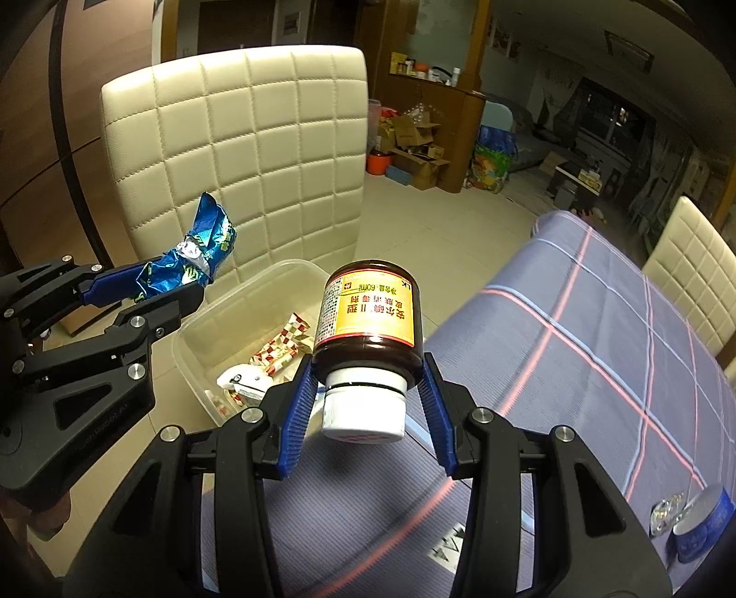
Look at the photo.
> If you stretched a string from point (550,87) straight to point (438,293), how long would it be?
That's roughly 17.7 ft.
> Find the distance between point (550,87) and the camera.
11.1 ft or so.
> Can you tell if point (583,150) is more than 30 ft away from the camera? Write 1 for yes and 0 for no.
0
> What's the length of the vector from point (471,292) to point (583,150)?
It comes to 17.0 ft.
